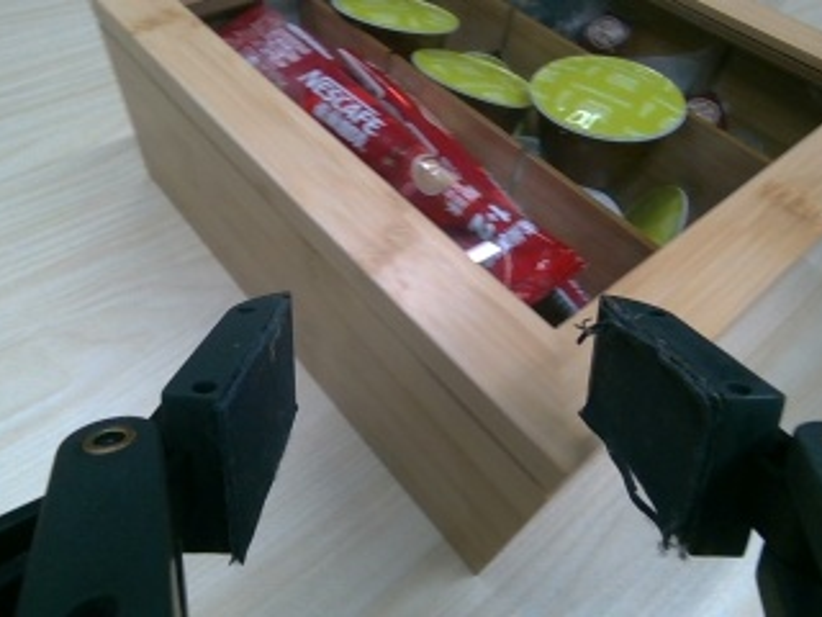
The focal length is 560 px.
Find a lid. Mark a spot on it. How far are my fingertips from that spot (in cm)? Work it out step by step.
Where the fingertips would meet: pixel (445, 345), depth ≈ 11.4 cm
Lid: pixel (604, 96), depth ≈ 19.2 cm
Ahead = object depth - fingertip depth = 19.2 - 11.4 = 7.8 cm
Right of the fingertips ≈ 6.2 cm
Down from the fingertips ≈ -8.1 cm
Total distance = √(ahead² + right² + down²) = √(7.8² + 6.2² + (-8.1)²) = 12.8 cm
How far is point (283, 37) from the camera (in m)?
0.200
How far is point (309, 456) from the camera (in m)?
0.191
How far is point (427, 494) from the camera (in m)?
0.171
